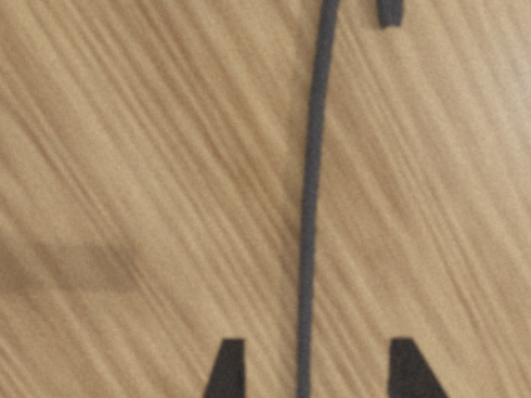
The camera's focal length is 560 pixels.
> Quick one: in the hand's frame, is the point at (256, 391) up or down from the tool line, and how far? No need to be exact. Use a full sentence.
On the wrist cam picture, the point at (256, 391) is away from where the fingers aim, vertically, by 0.05 m down.
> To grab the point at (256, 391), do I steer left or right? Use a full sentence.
The lateral correction needed for the point at (256, 391) is to the left.
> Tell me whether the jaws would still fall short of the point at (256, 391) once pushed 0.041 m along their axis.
Yes
